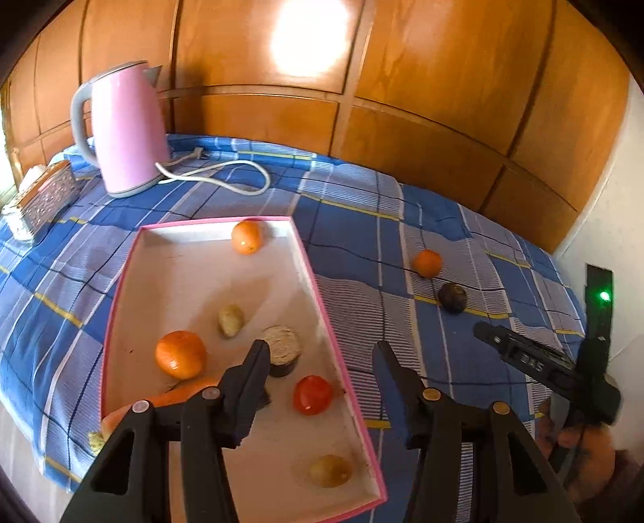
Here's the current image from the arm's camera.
What's the camera depth reading for the red fruit near 313,394?
(A) 0.077 m (B) 0.162 m (C) 0.018 m (D) 0.037 m

B

point 378,414 further than 0.09 m from cam
(A) No (B) Yes

B

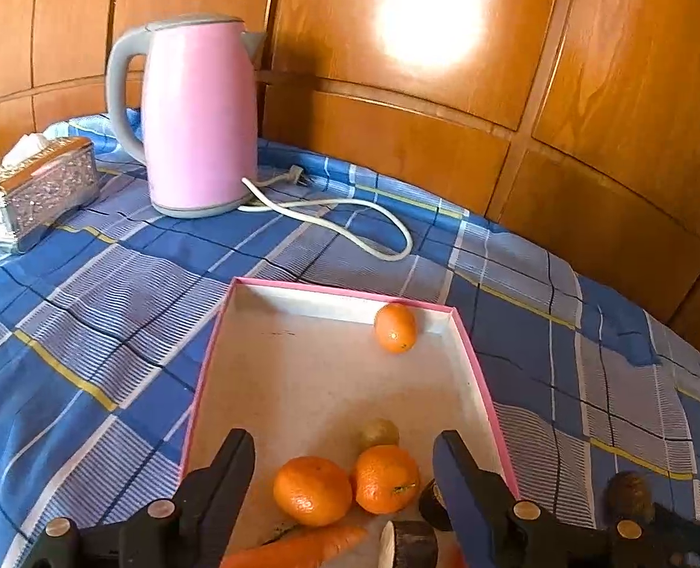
What's the camera depth reading for point 229,495?
(A) 0.015 m (B) 0.046 m (C) 0.026 m (D) 0.080 m

D

the pink-rimmed white tray near 346,298 further than 0.4 m from cam
(A) No (B) Yes

A

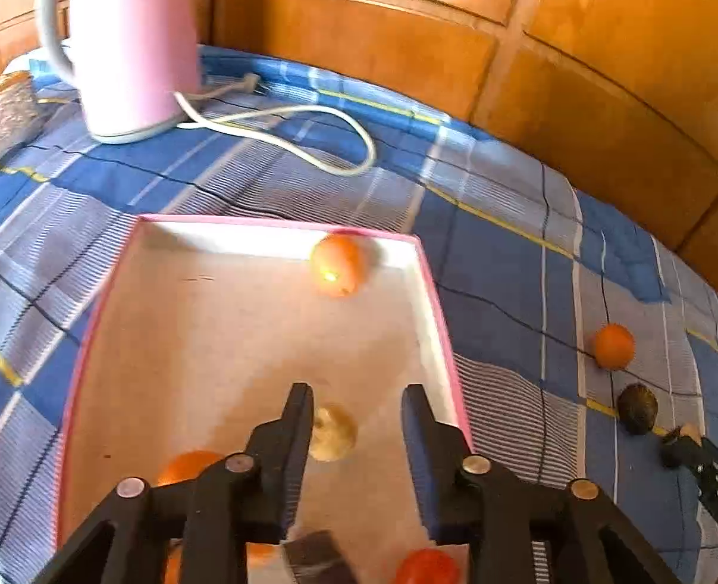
What's the camera depth reading for the pink kettle near 124,26?
(A) 0.213 m (B) 0.110 m

A

the pink-rimmed tray near 430,302 further than 0.28 m from cam
(A) Yes (B) No

B

